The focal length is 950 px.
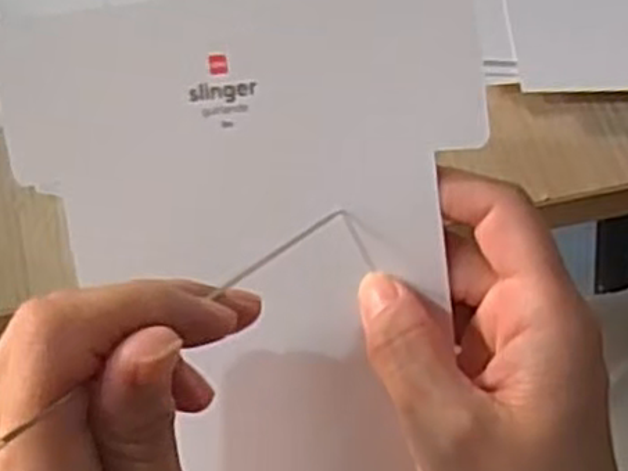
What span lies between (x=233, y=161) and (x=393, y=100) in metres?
0.056

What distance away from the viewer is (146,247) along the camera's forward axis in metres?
0.321

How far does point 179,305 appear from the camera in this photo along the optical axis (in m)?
0.223

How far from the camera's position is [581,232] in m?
1.001

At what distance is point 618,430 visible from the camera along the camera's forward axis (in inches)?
21.17

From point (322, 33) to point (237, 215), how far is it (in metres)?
0.064

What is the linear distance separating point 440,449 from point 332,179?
92 millimetres

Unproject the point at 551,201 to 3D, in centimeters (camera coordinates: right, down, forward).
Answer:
(9.9, -1.4, 39.6)

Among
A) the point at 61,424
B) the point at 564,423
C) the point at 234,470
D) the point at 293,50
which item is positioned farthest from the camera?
the point at 234,470

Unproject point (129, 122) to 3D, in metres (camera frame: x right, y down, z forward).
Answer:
(-0.061, -0.037, 0.317)

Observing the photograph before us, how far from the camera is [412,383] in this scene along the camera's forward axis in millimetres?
273

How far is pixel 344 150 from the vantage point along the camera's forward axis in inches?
11.82

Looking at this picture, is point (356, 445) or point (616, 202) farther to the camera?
point (616, 202)

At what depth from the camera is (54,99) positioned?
32.2cm

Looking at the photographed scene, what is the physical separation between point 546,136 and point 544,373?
171 millimetres

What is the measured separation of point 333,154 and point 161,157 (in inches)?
2.29

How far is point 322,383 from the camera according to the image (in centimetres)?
32.3

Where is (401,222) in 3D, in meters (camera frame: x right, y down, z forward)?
(0.028, -0.004, 0.300)

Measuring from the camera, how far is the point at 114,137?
1.048 feet

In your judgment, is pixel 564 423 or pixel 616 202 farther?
pixel 616 202

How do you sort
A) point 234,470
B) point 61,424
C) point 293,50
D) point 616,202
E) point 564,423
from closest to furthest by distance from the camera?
point 61,424, point 564,423, point 293,50, point 234,470, point 616,202

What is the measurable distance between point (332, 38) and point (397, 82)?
24 millimetres
